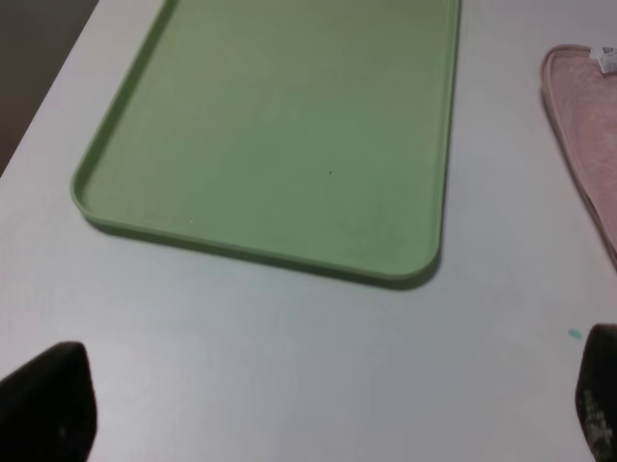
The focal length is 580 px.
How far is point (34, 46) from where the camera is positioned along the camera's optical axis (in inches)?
28.79

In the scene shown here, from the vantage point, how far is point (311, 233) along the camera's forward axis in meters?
0.398

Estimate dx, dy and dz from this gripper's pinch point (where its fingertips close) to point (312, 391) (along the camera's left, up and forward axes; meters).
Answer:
(0.004, -0.061, 0.216)

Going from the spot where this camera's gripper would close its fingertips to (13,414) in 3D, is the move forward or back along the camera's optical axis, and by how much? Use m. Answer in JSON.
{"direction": "back", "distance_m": 0.028}

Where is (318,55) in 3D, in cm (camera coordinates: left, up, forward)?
(-0.5, 15.3, 49.9)

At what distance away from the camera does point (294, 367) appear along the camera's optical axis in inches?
13.66

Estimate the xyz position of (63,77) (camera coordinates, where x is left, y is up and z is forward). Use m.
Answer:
(0.198, 0.125, 0.468)

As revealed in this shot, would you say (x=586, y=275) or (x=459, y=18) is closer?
(x=586, y=275)

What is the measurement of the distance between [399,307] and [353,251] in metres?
0.049

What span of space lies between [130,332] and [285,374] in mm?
97

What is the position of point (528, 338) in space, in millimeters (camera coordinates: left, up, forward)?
(-135, -65, 368)

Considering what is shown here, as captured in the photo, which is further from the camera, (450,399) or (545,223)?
(545,223)

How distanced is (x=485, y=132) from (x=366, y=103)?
96mm

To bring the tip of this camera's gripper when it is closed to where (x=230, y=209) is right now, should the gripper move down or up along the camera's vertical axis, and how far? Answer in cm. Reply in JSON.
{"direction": "up", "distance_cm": 4.8}

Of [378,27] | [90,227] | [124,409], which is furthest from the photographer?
[378,27]

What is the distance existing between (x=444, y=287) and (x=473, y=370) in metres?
0.057

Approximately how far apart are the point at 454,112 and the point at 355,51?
0.335ft

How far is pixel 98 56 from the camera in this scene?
48.4cm

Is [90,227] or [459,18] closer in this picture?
[90,227]

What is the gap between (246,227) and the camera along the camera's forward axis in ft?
1.302

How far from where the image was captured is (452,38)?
52.2 cm

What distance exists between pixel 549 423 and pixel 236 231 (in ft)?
0.739

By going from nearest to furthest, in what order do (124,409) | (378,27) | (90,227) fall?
(124,409) < (90,227) < (378,27)

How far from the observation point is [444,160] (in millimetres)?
436

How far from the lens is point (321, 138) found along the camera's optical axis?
44.7cm

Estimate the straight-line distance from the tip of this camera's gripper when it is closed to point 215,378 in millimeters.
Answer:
231

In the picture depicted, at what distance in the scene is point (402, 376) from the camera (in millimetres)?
348
